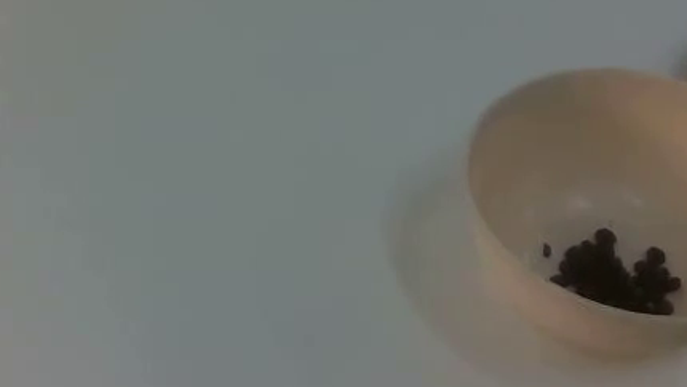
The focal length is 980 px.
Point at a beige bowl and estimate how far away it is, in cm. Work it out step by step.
Position in the image: (646, 157)
Edges: (623, 71), (623, 352)
Apparent size = 352 - 71 = 281 px
Actual size ≈ 13.2 cm
Distance = focal length × actual size / apparent size = 980 × 13.2 / 281 = 46.0 cm
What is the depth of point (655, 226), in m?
0.49
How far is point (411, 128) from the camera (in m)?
0.54
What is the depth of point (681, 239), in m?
0.48
